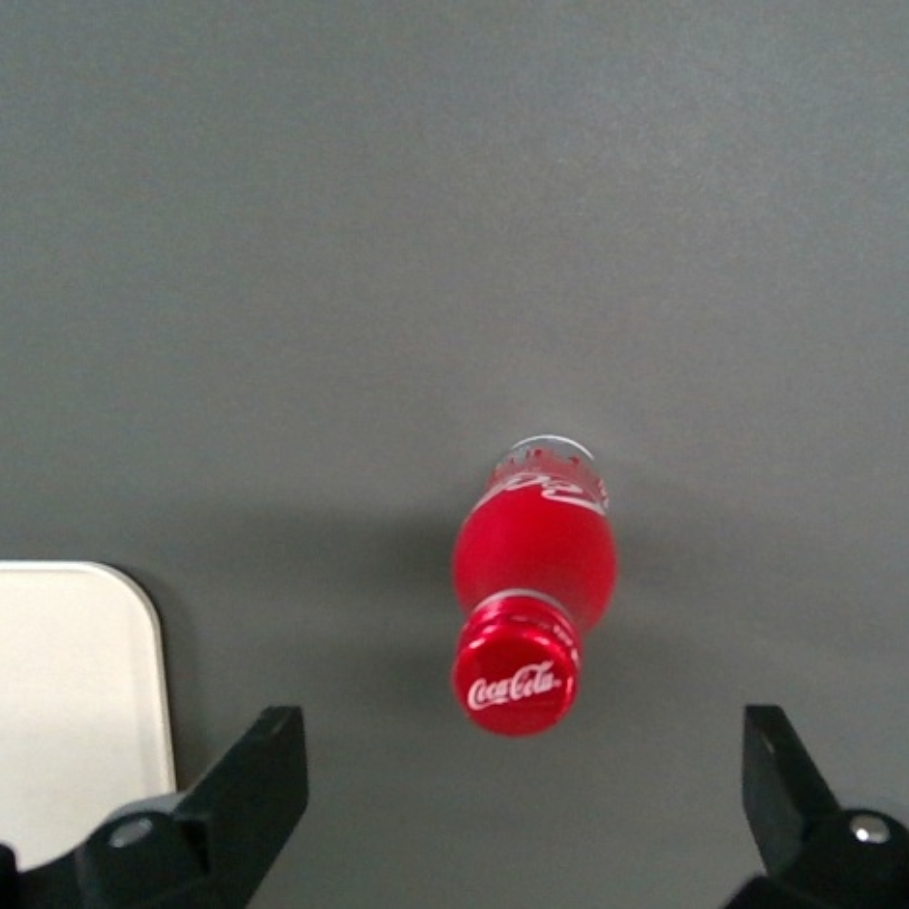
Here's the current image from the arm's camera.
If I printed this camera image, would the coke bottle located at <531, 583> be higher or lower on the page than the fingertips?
Higher.
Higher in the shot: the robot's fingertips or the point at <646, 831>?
The robot's fingertips.
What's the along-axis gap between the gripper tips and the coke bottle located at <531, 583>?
2.7 centimeters.
